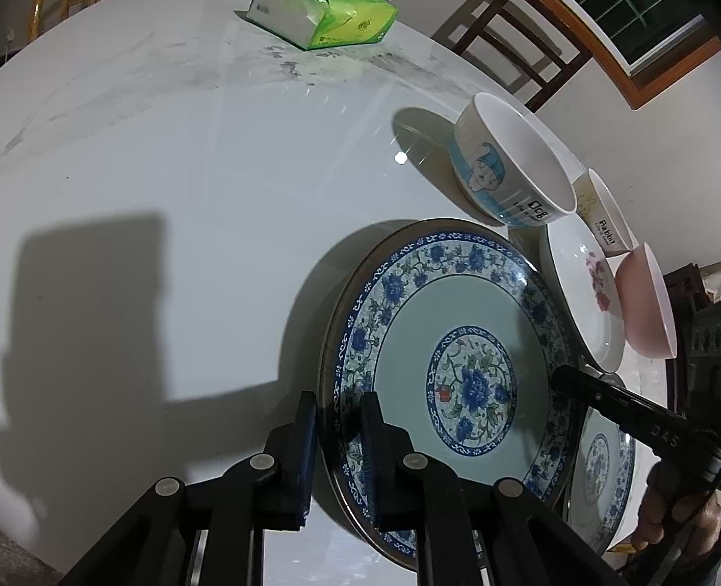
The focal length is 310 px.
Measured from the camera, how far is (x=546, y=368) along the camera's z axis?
0.187 meters

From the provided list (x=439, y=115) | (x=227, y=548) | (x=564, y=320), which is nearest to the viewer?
(x=227, y=548)

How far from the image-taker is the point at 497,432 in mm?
160

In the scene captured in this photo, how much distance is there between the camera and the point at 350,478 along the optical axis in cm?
10.6

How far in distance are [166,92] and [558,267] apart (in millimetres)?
366

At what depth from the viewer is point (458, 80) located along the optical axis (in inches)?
13.72

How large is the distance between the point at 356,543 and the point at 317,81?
1.013ft

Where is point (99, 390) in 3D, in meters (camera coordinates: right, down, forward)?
(-0.106, 0.037, 0.090)

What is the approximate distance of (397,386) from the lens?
0.463 feet

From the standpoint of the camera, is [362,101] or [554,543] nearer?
[554,543]

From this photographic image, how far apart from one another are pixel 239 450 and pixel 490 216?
9.35 inches

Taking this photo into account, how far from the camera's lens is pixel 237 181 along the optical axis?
5.93 inches

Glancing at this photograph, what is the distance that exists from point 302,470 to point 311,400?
1.46 inches

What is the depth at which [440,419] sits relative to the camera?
0.147m

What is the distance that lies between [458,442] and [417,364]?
0.162 feet

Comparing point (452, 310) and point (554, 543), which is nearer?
point (554, 543)

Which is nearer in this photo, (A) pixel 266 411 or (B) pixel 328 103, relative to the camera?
(A) pixel 266 411

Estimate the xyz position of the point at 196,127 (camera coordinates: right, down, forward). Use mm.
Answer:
(-96, -103, 152)

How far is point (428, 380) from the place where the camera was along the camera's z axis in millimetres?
151

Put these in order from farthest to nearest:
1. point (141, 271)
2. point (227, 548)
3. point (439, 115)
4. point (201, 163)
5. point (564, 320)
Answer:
point (439, 115) → point (564, 320) → point (201, 163) → point (141, 271) → point (227, 548)

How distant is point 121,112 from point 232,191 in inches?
4.32

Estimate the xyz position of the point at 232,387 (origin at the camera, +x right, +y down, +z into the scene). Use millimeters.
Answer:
(-52, 38, 117)

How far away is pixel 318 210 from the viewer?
0.165 m
